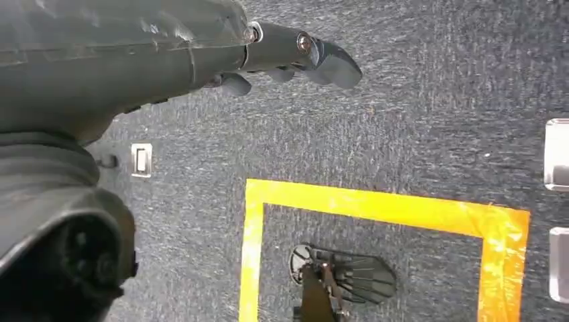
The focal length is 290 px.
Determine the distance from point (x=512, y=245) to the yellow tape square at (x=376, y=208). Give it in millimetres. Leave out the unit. 220
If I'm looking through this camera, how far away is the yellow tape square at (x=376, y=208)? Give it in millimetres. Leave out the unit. 579
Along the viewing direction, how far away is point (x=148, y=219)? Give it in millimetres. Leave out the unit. 1000
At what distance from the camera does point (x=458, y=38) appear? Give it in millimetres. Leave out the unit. 508
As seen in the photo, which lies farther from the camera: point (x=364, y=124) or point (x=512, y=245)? point (x=364, y=124)
